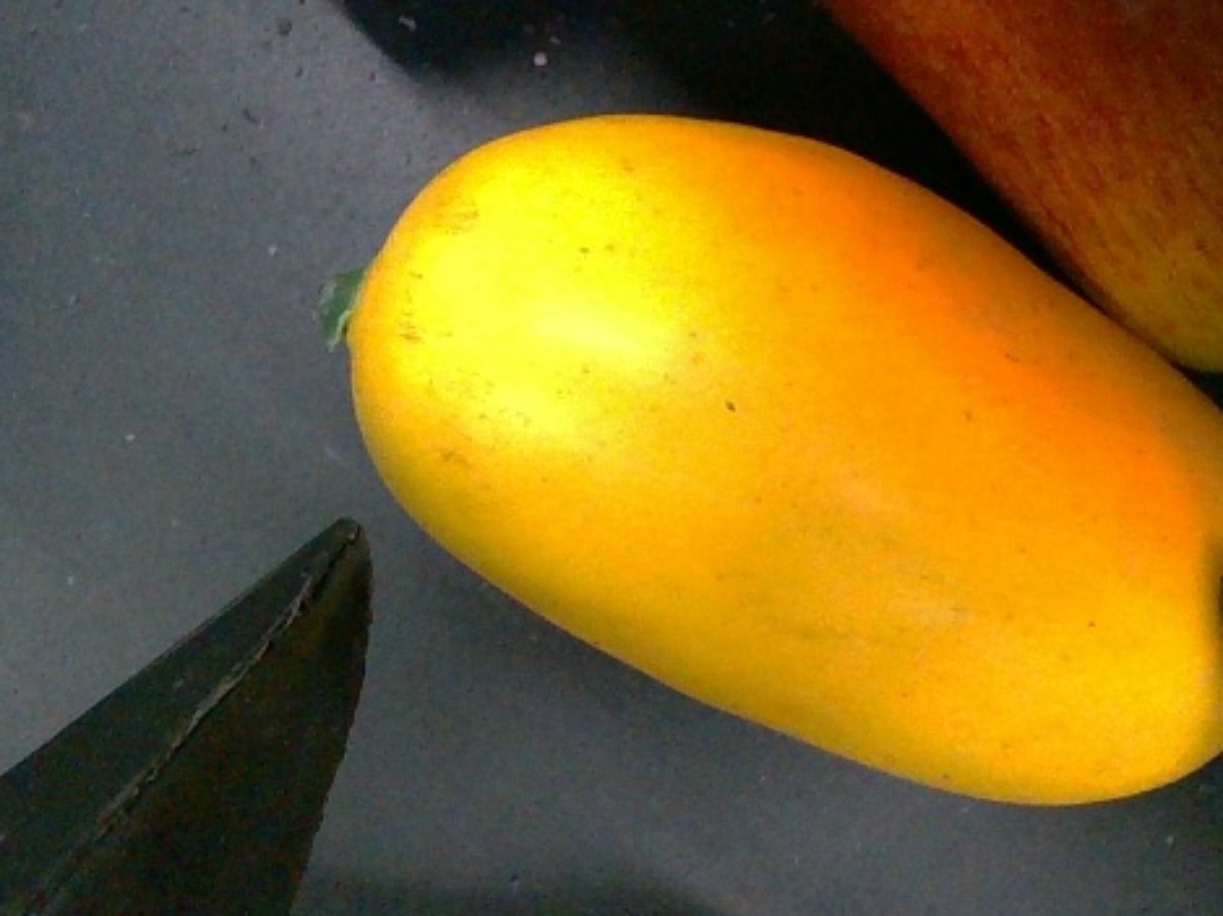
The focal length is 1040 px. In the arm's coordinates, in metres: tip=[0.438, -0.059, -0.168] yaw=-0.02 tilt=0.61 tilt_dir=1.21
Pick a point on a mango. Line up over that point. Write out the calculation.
Mango: at (788, 452)
Going straight down, the gripper lands at: (791, 569)
Error right in the image ≈ -0.003 m
Error up in the image ≈ 0.012 m
Image right, in the arm's axes = (cos(yaw), sin(yaw)) = (cos(-0.02), sin(-0.02)) = (1.000, -0.020)
Image up, in the arm's axes = (-sin(yaw), cos(yaw)) = (0.020, 1.000)
Move = error right × image right + error up × image up = -0.003 × (1.000, -0.020) + 0.012 × (0.020, 1.000) = (-0.003, 0.012) m
Goal = tip + move = (0.438, -0.059) + (-0.003, 0.012) = (0.435, -0.047) m
Distance to move = √((-0.003)² + 0.012²) = 0.012 m
Already lined up (within 0.02 m)? 0.012 < 0.02, so yes
